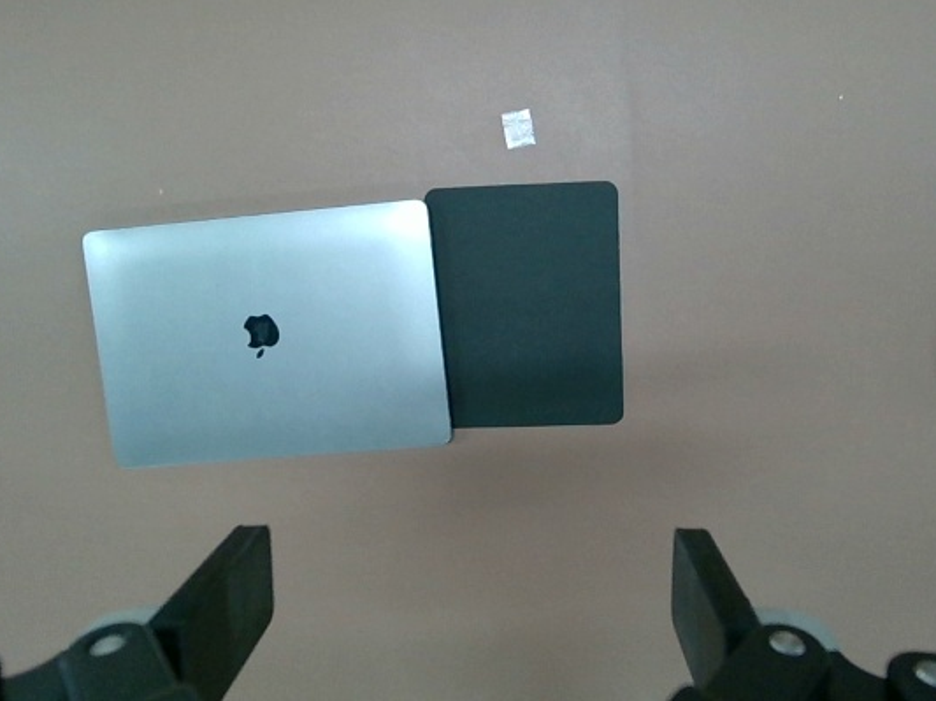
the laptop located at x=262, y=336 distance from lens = 58.3 cm
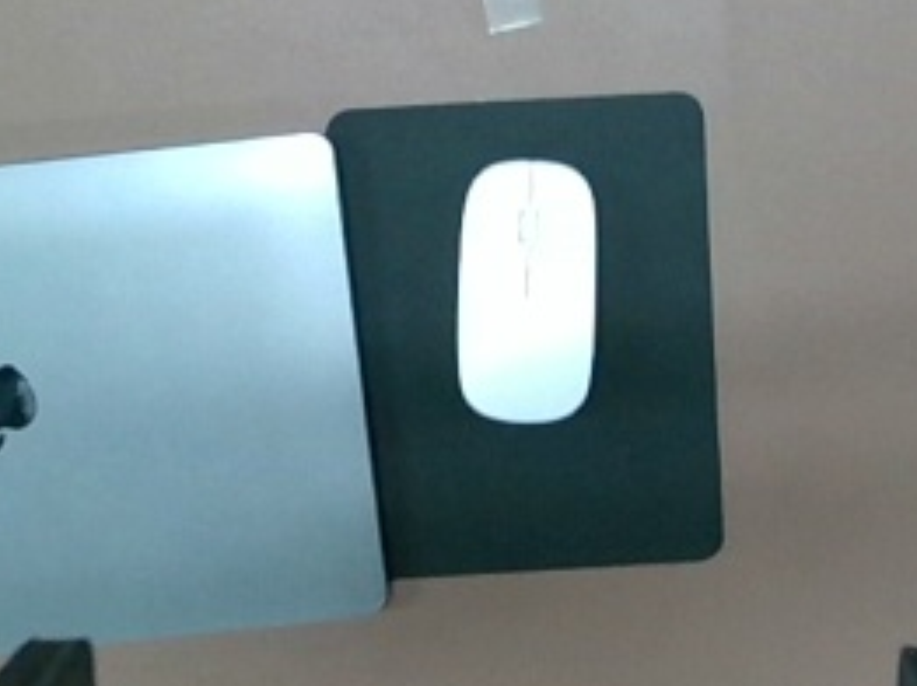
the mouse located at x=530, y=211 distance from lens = 58.5 cm
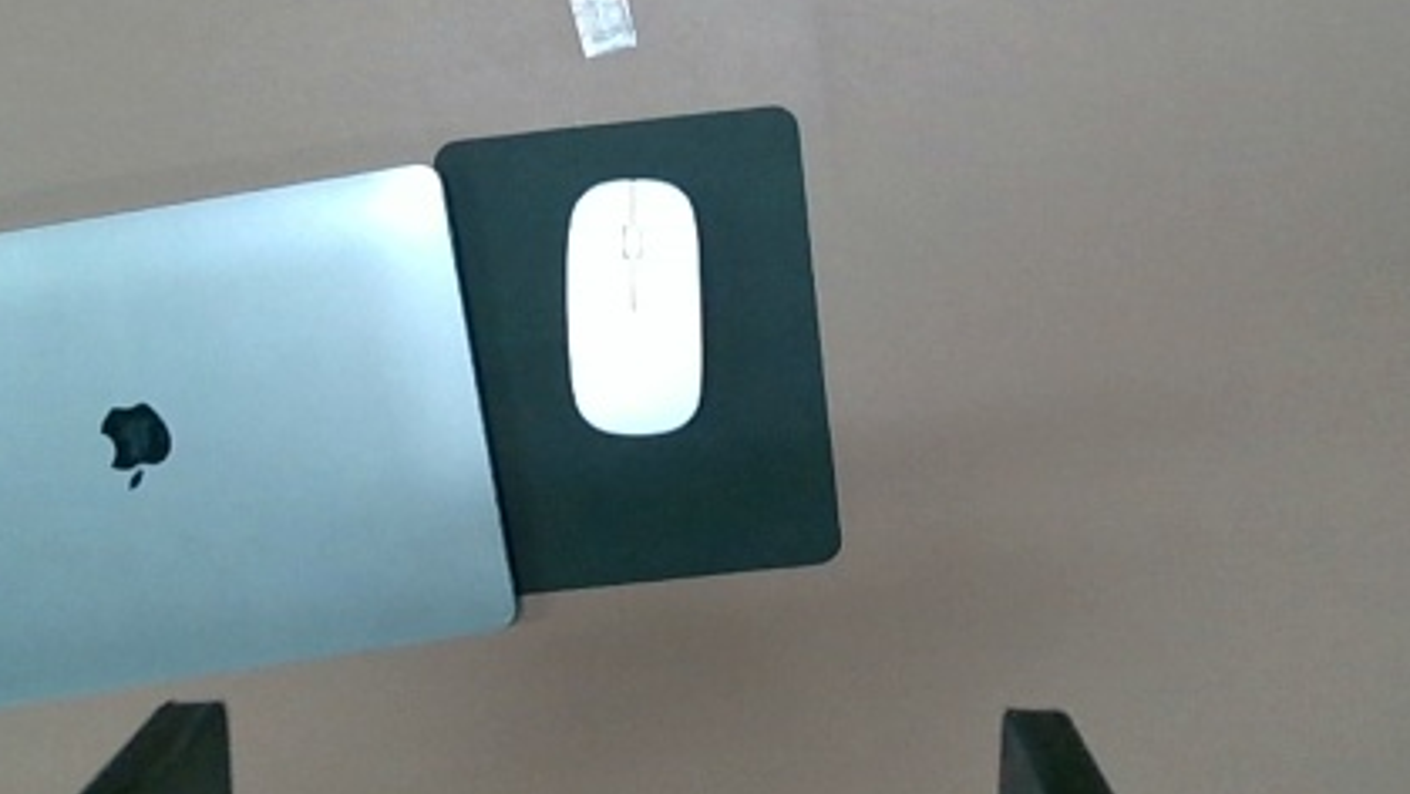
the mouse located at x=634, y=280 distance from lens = 57.8 cm
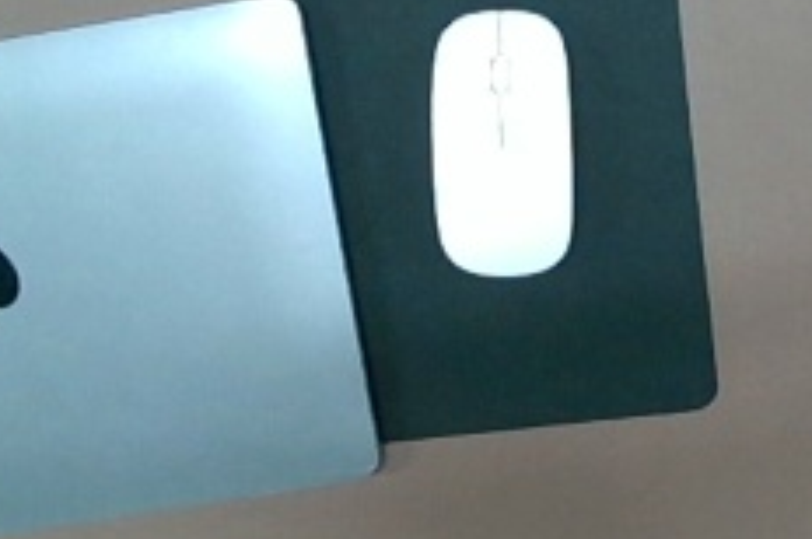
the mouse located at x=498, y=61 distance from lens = 57.8 cm
